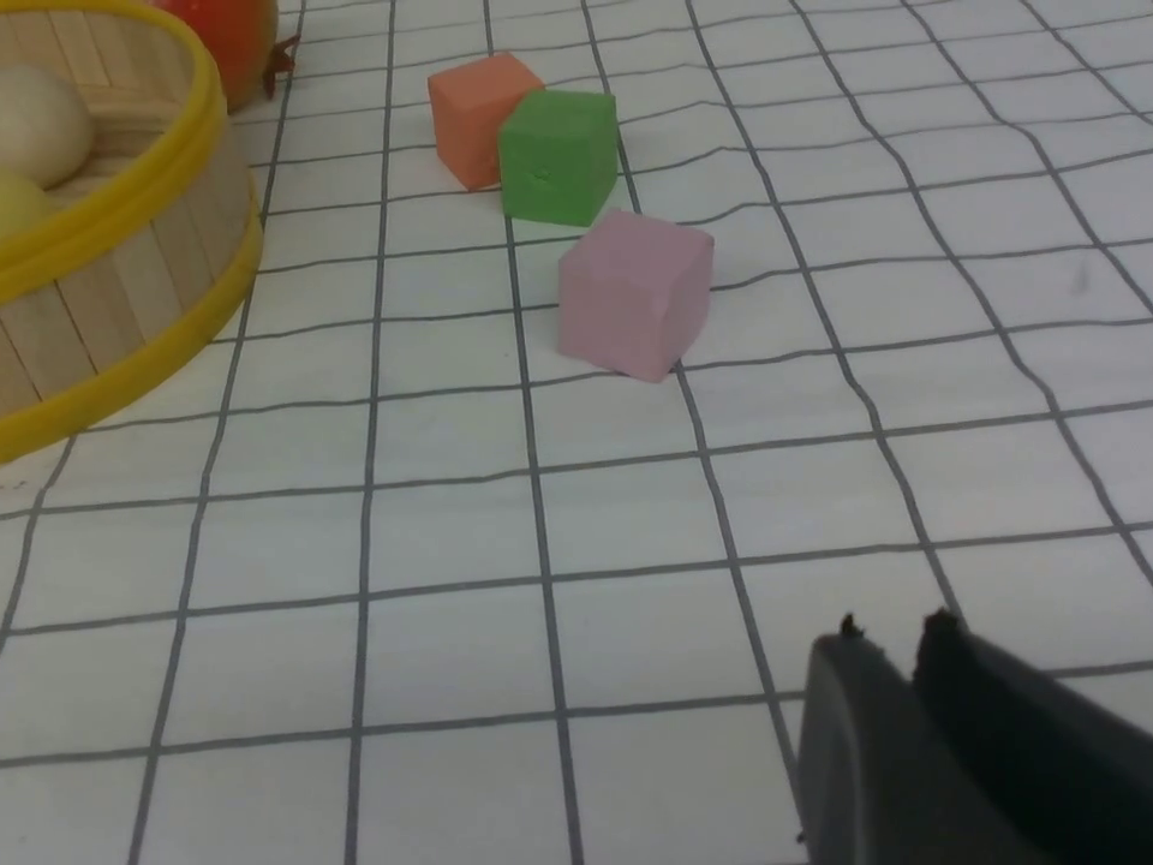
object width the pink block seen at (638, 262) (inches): 1.9
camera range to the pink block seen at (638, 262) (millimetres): 319
